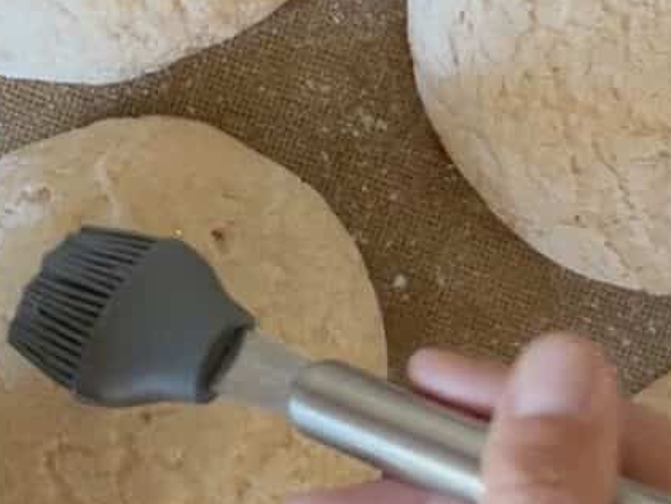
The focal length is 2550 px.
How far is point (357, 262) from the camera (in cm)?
71.1
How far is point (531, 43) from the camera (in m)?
0.694
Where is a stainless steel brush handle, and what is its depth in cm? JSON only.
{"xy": [456, 476], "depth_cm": 52.1}
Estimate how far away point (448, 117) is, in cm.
71.0
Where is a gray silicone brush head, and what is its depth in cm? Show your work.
Pixel: (128, 319)
Opposite edges: (21, 305), (243, 335)
Span in the image = √((243 − 21)² + (335 − 305)²) = 224 px
True span ≈ 5.5 cm
Depth = focal length × true span / span in the image = 2550 × 5.5 / 224 = 62.6 cm
